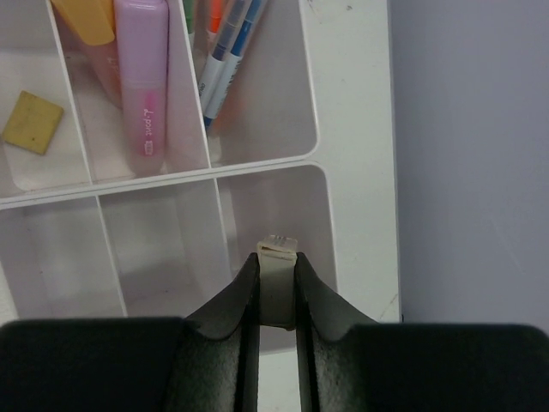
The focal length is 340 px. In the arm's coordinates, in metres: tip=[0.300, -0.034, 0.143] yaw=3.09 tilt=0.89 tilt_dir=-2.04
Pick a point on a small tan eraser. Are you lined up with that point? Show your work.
Small tan eraser: at (35, 118)
Going straight down, the gripper lands at: (202, 220)
Offset right in the image ≈ -0.106 m
Offset up in the image ≈ 0.070 m
Image right, in the arm's axes = (cos(yaw), sin(yaw)) = (cos(3.09), sin(3.09)) = (-0.999, 0.052)
Image up, in the arm's axes = (-sin(yaw), cos(yaw)) = (-0.052, -0.999)
Move = offset right × image right + offset up × image up = -0.106 × (-0.999, 0.052) + 0.070 × (-0.052, -0.999) = (0.102, -0.075) m
New position = tip + move = (0.300, -0.034) + (0.102, -0.075) = (0.402, -0.109) m
Length of the move = √(0.102² + (-0.075)²) = 0.127 m
Lined up (within 0.02 m)? 0.127 ≥ 0.02, so no
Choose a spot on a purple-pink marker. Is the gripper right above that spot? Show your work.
Purple-pink marker: at (141, 19)
Going straight down, the gripper lands at: (202, 220)
Offset right in the image ≈ -0.051 m
Offset up in the image ≈ 0.106 m
Image right, in the arm's axes = (cos(yaw), sin(yaw)) = (cos(3.09), sin(3.09)) = (-0.999, 0.052)
Image up, in the arm's axes = (-sin(yaw), cos(yaw)) = (-0.052, -0.999)
Move = offset right × image right + offset up × image up = -0.051 × (-0.999, 0.052) + 0.106 × (-0.052, -0.999) = (0.045, -0.109) m
New position = tip + move = (0.300, -0.034) + (0.045, -0.109) = (0.345, -0.143) m
Length of the move = √(0.045² + (-0.109)²) = 0.118 m
Lined up (within 0.02 m)? 0.118 ≥ 0.02, so no
